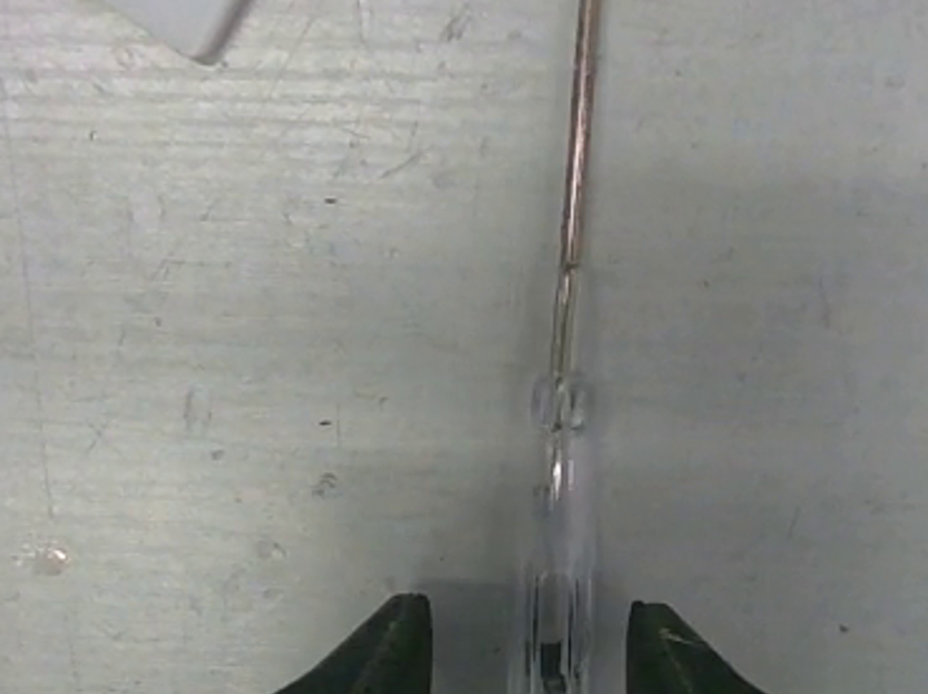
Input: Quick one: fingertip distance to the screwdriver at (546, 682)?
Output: 12 mm.
